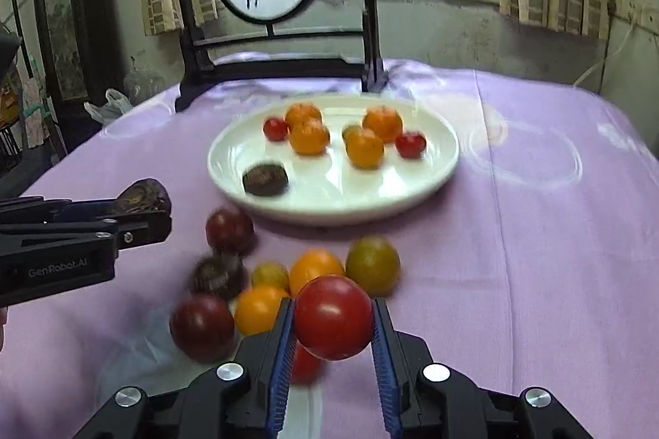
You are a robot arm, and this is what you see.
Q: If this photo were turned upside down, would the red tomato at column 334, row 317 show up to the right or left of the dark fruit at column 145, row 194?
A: left
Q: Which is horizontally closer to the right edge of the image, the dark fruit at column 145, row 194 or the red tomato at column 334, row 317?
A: the red tomato
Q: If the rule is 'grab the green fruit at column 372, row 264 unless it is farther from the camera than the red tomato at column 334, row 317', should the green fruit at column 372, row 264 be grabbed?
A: no
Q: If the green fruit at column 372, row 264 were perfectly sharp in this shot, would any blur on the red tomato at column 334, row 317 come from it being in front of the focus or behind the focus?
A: in front of the focus
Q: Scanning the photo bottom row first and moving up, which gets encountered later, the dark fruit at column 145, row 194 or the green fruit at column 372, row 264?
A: the dark fruit
